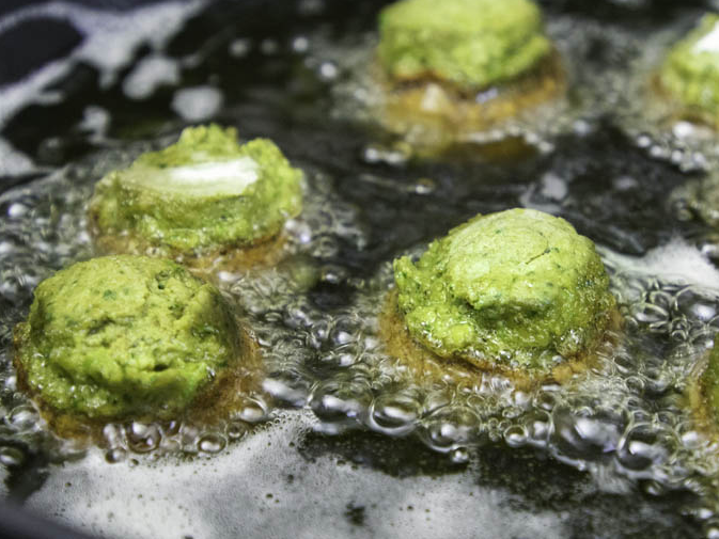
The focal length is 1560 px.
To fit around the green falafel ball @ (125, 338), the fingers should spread 4.3 centimeters.
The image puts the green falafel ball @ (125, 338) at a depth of 30.1 centimeters.
